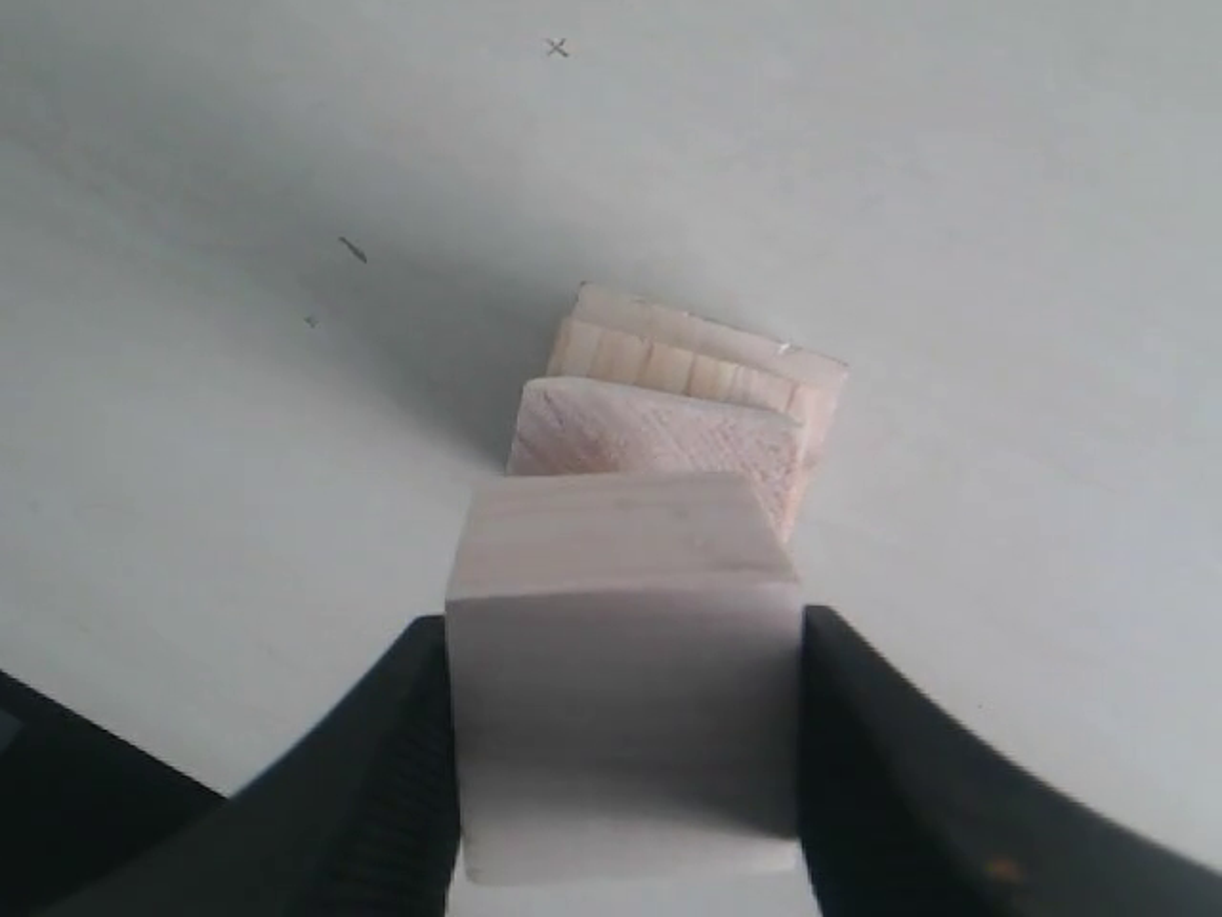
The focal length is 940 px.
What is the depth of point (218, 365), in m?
0.36
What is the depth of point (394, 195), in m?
0.35
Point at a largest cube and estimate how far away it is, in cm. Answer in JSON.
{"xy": [625, 606], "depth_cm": 10.9}
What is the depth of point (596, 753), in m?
0.11
